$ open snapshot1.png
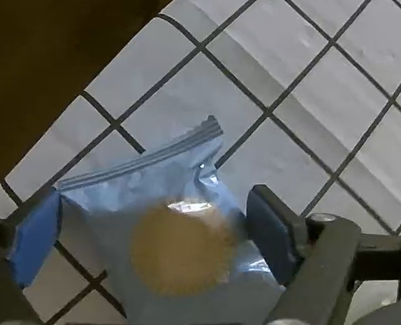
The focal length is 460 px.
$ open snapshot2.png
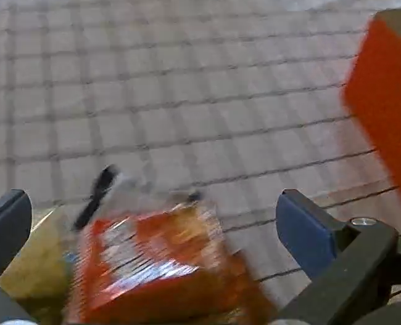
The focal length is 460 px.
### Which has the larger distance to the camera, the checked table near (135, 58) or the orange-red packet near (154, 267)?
checked table

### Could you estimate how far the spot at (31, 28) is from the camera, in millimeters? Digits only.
483

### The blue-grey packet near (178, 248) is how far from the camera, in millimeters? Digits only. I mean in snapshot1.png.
141

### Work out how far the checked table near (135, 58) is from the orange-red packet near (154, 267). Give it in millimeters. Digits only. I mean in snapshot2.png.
272

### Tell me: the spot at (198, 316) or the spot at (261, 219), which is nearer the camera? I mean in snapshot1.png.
spot at (261, 219)

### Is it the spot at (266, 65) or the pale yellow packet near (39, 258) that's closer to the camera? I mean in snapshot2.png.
pale yellow packet near (39, 258)

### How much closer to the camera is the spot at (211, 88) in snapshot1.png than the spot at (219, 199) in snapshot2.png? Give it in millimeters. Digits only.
191

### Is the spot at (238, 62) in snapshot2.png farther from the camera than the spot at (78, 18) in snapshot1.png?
Nope.

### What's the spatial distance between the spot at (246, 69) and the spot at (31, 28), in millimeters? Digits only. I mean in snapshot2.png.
247

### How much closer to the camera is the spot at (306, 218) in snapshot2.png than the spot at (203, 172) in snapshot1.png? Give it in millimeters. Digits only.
42

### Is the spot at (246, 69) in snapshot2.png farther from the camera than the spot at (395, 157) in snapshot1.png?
Yep.

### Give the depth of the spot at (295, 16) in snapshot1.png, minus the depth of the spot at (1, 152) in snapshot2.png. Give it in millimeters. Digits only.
-171

